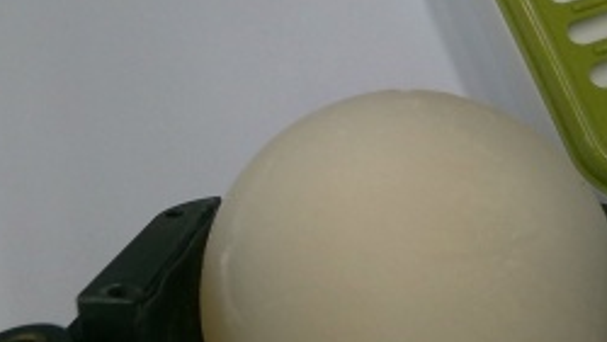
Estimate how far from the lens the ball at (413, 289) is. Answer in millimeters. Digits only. 61
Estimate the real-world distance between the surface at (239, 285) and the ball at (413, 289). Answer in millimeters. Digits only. 22
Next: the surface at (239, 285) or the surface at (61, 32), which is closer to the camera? surface at (239, 285)
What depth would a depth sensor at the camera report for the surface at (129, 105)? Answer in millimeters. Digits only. 203
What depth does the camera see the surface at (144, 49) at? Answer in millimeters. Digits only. 210
